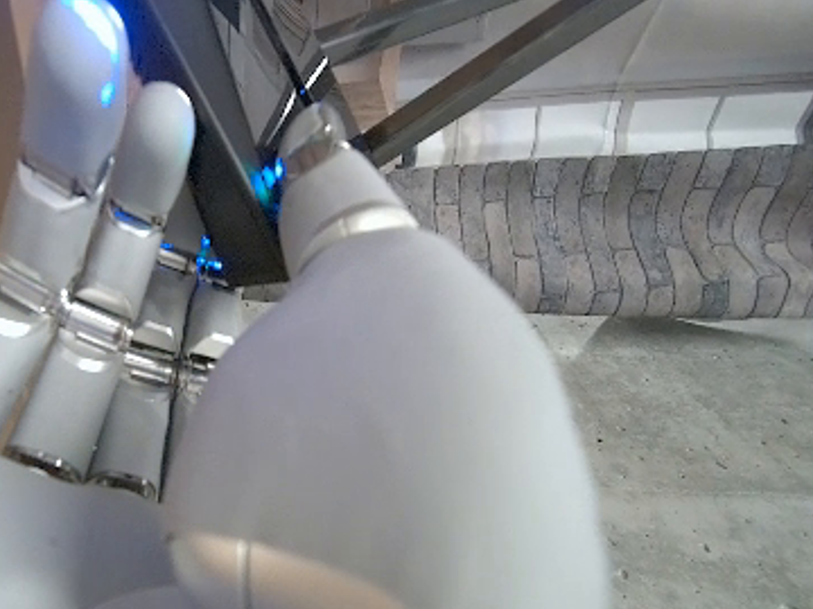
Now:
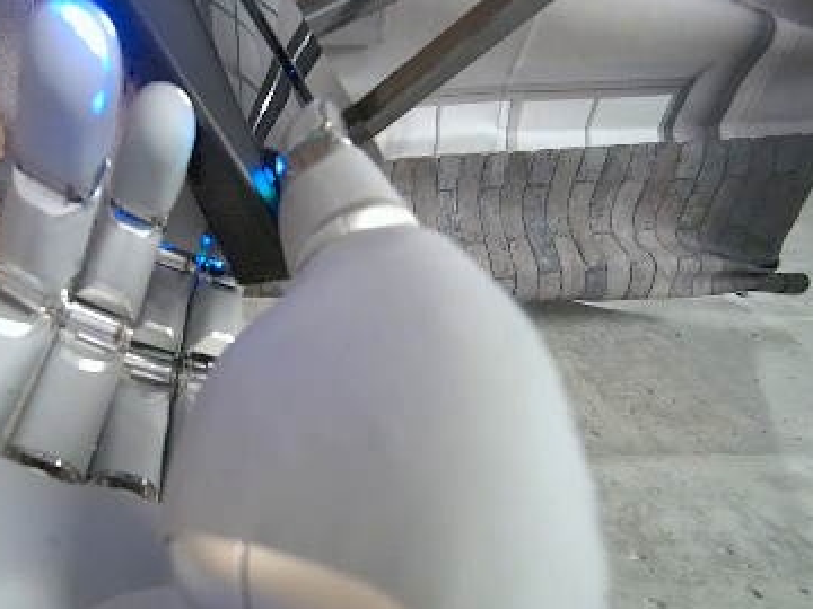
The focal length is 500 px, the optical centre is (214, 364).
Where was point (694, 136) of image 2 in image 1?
out of view
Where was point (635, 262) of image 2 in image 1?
[763, 278]
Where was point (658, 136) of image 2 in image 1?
[795, 137]
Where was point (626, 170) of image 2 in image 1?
[755, 175]
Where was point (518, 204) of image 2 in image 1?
[624, 211]
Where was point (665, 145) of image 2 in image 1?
[803, 147]
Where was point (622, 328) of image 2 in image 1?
[742, 350]
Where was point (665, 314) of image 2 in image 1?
[794, 337]
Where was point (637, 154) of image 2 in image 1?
[770, 157]
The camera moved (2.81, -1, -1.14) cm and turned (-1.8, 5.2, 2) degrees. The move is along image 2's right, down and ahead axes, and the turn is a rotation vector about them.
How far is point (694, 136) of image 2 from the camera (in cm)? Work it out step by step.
Same point in image 1: out of view, so can't triangulate
Estimated depth: about 48.5 cm
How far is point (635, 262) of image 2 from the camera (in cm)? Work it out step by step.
Same point in image 1: (763, 278)
Lens distortion: small, but non-square pixels can throw off triangulation
Estimated depth: about 53.7 cm
